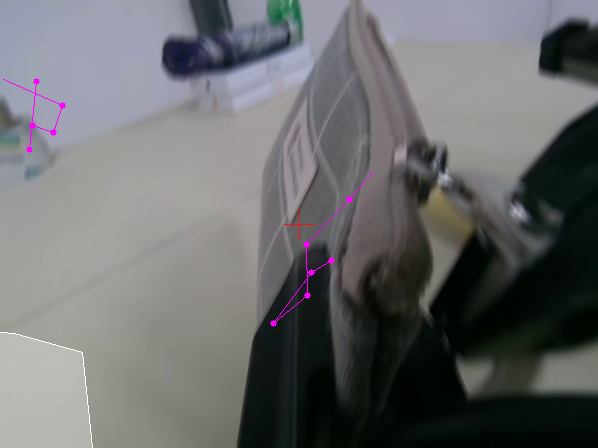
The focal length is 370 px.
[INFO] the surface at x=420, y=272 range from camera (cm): 6
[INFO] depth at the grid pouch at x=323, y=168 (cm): 12
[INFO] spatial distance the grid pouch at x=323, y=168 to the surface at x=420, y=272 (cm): 7
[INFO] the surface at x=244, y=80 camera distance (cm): 51
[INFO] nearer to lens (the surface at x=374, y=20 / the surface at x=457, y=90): surface at x=374, y=20
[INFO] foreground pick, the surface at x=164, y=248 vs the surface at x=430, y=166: surface at x=430, y=166
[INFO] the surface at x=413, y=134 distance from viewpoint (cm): 8
